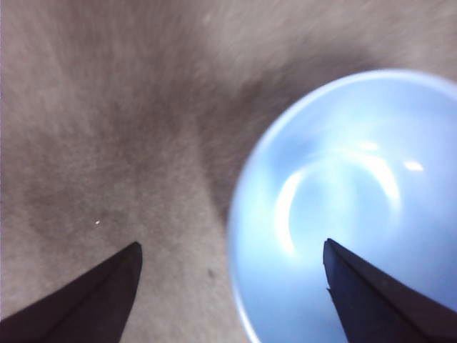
Question: My fingers vs the blue bowl seen at (350, 207): how far apart, left to right?
Answer: 62 mm to the right

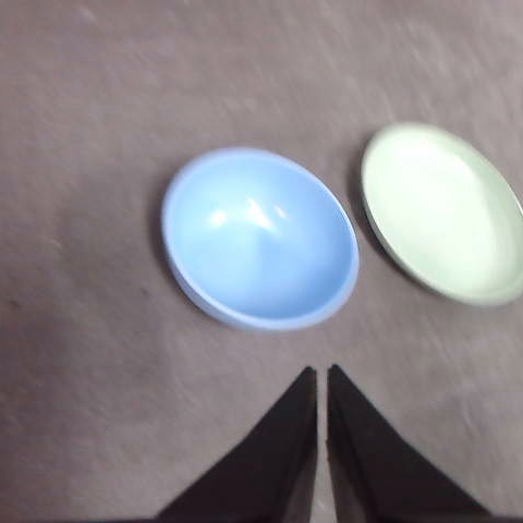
Question: My fingers vs the bowl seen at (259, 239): how far apart, left to right?
Answer: 50 mm to the left

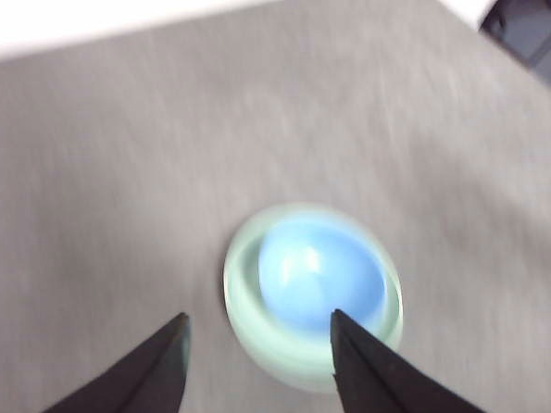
Question: My fingers vs the blue bowl seen at (321, 276): how far apart, left to right?
Answer: 68 mm to the right

